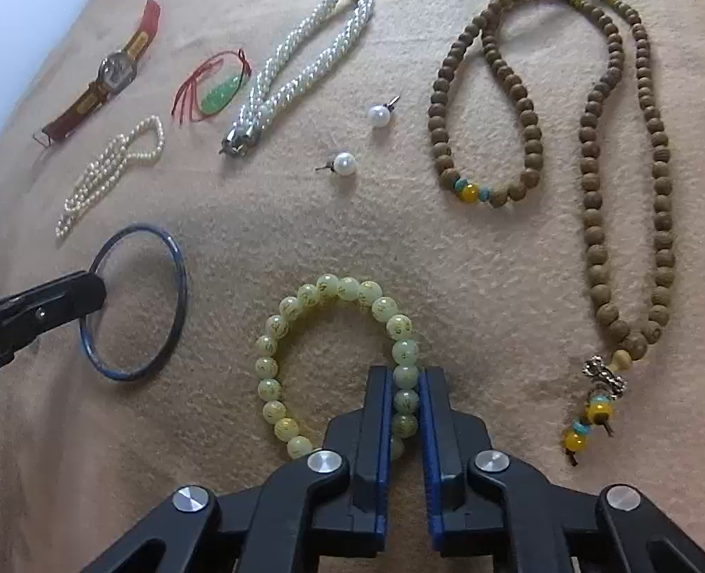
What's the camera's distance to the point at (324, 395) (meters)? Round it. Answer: around 0.13 m
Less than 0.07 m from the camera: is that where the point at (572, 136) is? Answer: no
